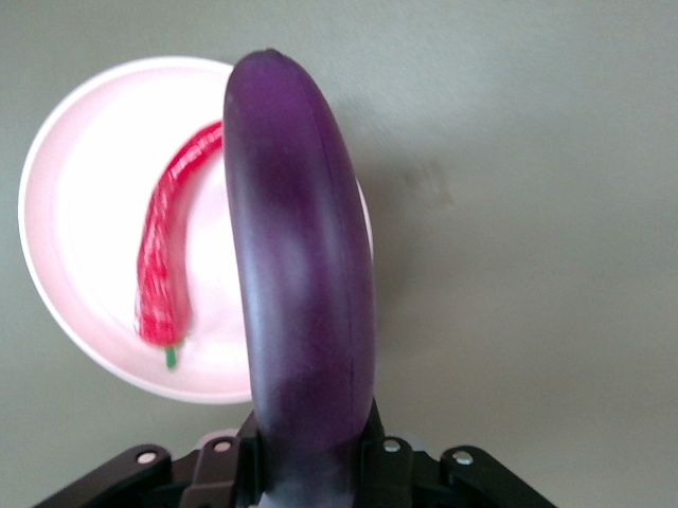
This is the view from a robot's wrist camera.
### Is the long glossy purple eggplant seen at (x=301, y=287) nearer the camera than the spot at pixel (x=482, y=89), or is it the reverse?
the long glossy purple eggplant seen at (x=301, y=287)

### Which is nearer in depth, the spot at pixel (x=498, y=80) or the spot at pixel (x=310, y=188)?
the spot at pixel (x=310, y=188)

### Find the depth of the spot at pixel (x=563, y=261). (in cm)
25.3 cm

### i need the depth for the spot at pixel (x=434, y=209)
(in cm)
24.7 cm

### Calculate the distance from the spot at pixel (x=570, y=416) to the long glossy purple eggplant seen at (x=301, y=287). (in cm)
27.8 cm

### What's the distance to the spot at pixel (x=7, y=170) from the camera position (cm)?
25.0 cm

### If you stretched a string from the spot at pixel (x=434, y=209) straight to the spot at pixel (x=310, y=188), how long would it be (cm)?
17.3 cm

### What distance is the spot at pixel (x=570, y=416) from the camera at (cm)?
28.4 cm

